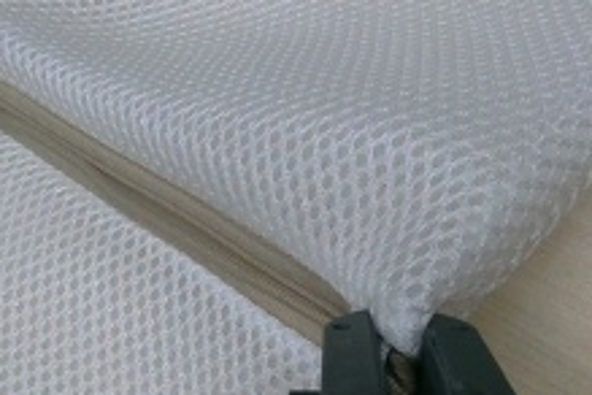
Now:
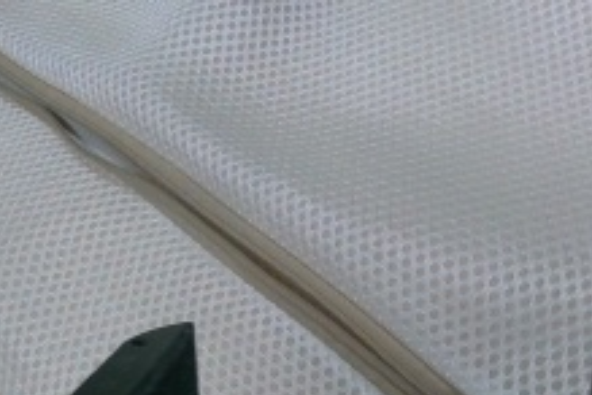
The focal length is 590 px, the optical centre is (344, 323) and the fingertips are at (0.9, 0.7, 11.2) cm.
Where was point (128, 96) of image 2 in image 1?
out of view
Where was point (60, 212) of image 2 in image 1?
out of view
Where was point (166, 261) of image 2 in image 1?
[24, 194]
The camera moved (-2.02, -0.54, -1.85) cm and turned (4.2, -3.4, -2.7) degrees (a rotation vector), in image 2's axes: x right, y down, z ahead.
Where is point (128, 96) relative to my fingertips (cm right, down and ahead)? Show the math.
In image 1: out of view, so can't triangulate
Depth by eye ≈ 21.2 cm
Right of the camera = (x − centre x) × depth / focal length = (128 − 344) × 21.2 / 590 = -7.8 cm
Down from the camera = (y − centre y) × depth / focal length = (96 − 323) × 21.2 / 590 = -8.2 cm
Offset = (right, down, depth) − fingertips = (-7.8, -8.2, 21.2) − (0.9, 0.7, 11.2) = (-8.7, -8.9, 10.0) cm
Between the fingers? no
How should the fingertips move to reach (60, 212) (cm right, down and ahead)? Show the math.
In image 1: out of view, so can't triangulate
Depth by eye ≈ 21.0 cm
Right of the camera = (x − centre x) × depth / focal length = (60 − 344) × 21.0 / 590 = -10.1 cm
Down from the camera = (y − centre y) × depth / focal length = (212 − 323) × 21.0 / 590 = -4.0 cm
Offset = (right, down, depth) − fingertips = (-10.1, -4.0, 21.0) − (0.9, 0.7, 11.2) = (-11.0, -4.7, 9.8) cm
Between the fingers? no
